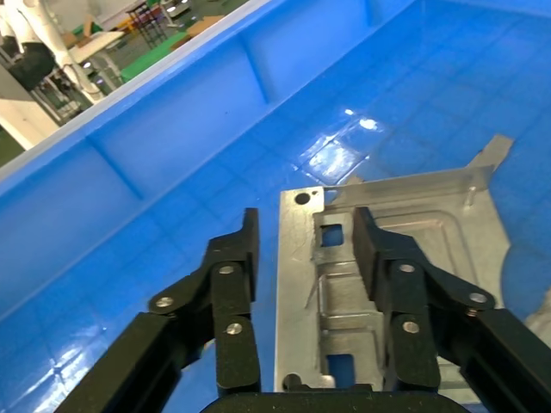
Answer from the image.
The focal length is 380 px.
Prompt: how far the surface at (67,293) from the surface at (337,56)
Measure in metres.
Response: Approx. 0.269 metres.

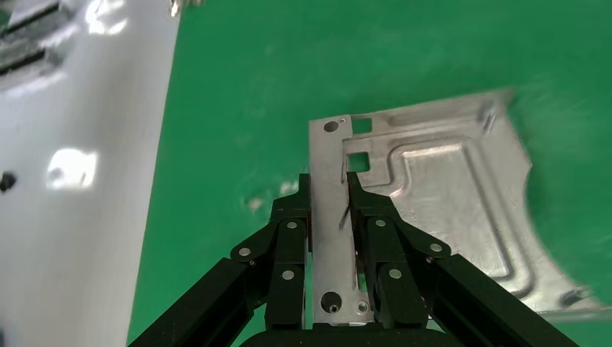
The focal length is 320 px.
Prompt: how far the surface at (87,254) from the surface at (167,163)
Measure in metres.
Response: Approx. 0.233 metres.

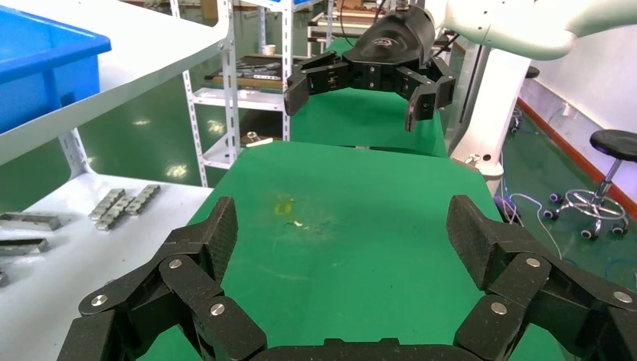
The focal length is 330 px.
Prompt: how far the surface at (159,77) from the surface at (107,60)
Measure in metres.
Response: Approx. 0.074 metres.

